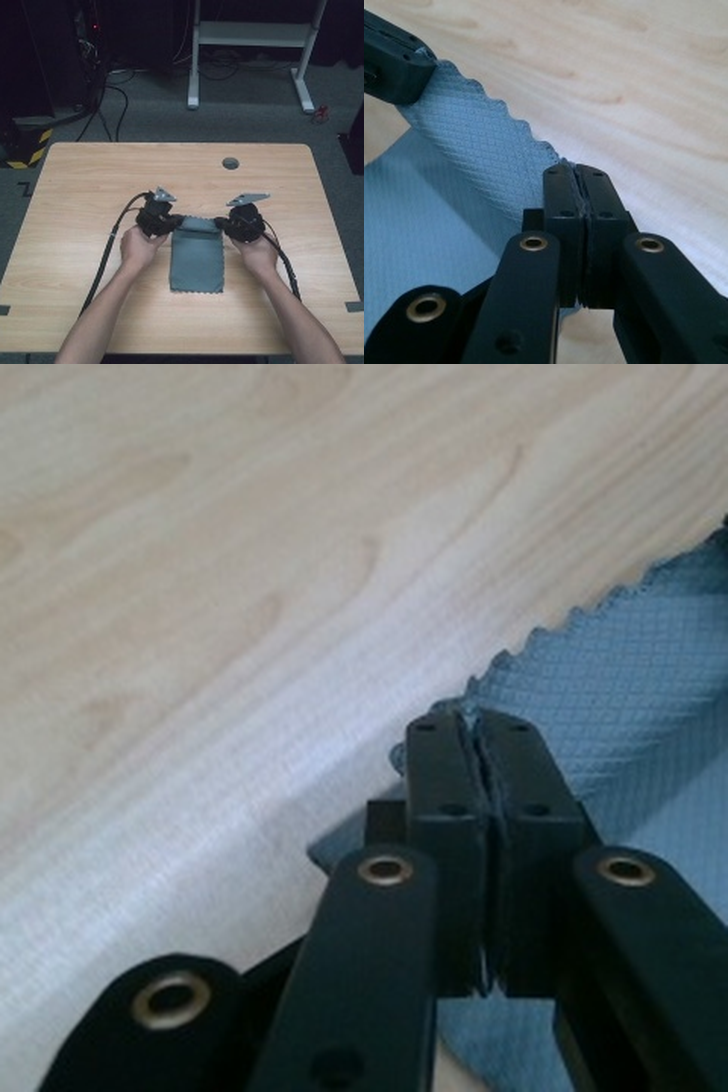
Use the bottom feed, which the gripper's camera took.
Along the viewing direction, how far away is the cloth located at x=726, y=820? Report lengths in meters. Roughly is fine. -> 0.14 m
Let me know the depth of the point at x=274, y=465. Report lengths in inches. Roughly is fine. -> 8 in
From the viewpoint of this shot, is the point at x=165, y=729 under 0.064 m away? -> no
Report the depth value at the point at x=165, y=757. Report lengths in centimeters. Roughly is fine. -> 15 cm
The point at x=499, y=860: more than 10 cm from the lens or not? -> no
